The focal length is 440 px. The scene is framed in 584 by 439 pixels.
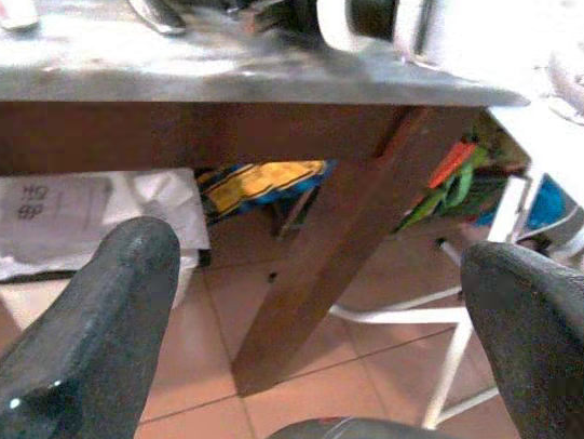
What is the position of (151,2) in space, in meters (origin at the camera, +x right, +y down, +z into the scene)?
(-0.063, -0.097, 0.195)

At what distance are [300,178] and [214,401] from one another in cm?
43.8

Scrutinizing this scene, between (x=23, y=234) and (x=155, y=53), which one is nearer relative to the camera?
(x=155, y=53)

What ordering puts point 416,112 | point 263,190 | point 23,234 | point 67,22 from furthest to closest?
point 263,190
point 23,234
point 416,112
point 67,22

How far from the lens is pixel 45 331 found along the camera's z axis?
6.2 centimetres

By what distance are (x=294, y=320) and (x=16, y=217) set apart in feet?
1.332

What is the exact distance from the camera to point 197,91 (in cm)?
21.1

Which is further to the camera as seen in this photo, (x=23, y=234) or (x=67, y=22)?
(x=23, y=234)

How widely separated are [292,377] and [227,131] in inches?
27.72

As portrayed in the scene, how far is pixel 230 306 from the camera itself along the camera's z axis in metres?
0.908

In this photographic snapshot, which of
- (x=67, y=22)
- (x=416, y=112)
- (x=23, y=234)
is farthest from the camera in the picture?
(x=23, y=234)

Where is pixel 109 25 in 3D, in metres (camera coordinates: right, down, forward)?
(-0.075, -0.080, 0.180)

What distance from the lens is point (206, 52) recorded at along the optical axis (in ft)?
0.653

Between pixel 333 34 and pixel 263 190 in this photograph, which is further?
pixel 263 190

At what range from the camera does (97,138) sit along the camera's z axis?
0.238 meters

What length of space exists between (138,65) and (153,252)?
0.135 m

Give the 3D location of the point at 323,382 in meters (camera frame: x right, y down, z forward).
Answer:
(0.064, 0.328, 0.881)

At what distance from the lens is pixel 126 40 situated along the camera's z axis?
188mm

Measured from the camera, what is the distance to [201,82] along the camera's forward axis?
20.7 cm

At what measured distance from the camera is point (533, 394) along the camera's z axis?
0.243ft

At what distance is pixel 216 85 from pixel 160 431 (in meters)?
0.717

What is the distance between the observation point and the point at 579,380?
0.064m

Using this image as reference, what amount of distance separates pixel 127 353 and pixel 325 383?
87.2 centimetres
